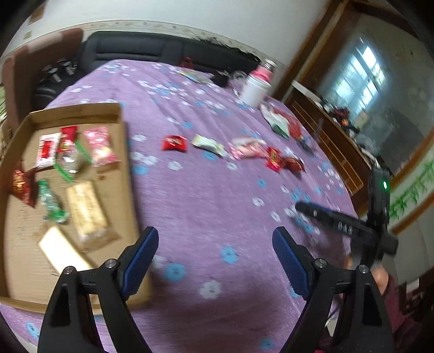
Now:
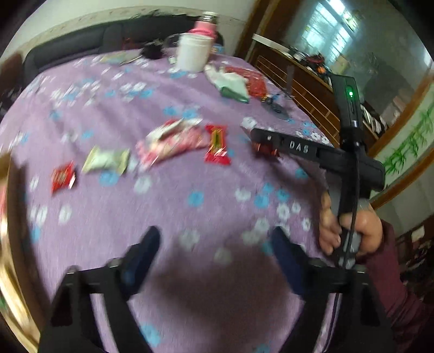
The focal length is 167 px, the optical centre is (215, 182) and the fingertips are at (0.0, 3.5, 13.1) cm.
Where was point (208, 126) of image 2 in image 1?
[269, 147]
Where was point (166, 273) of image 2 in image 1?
[244, 216]
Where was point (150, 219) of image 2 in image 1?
[237, 185]
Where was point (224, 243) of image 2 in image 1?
[276, 210]
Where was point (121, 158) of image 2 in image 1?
[219, 147]
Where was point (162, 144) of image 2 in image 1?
[244, 148]
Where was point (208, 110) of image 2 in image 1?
[266, 137]
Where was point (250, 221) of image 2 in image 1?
[288, 204]
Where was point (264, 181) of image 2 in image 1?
[296, 187]
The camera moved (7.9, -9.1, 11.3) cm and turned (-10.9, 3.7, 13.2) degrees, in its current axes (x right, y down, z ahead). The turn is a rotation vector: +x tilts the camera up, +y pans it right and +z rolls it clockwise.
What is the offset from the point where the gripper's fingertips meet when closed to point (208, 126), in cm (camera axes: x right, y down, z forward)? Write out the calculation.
Same point in image 1: (269, 147)
Lens distortion: small
Corrected for the turn = (269, 147) rotated by (10.9, -3.7, -13.2) degrees = (247, 102)
Shift in x = 247 - 208 = 39 px
Pixels from centre = 247 - 215 = 32 px
Depth = (focal length * move right - pixels from centre * move ahead) / shift = (167 * 7.9 - 32 * 11.3) / 39 = (1319.3 - 361.6) / 39 = 957.7 / 39 = 24.6 cm
Right of the camera ~ -1.1 cm
Down from the camera ~ -8.6 cm
From the fingertips = (right, down, depth) - fingertips = (-1.1, -8.6, 24.6) - (0.0, 3.5, 13.1) = (-1.1, -12.1, 11.5) cm
If I closed now, would that point be between the fingertips? no
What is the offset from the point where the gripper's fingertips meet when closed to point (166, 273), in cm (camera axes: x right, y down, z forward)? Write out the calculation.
Same point in image 1: (244, 216)
Lens distortion: too large to triangulate
Depth by eye ~ 13.4 cm
Right of the camera ~ -4.6 cm
Down from the camera ~ 8.5 cm
From the fingertips = (right, down, depth) - fingertips = (-4.6, 8.5, 13.4) - (0.0, 3.5, 13.1) = (-4.6, 5.0, 0.3) cm
If I closed now, would that point be between the fingertips? no
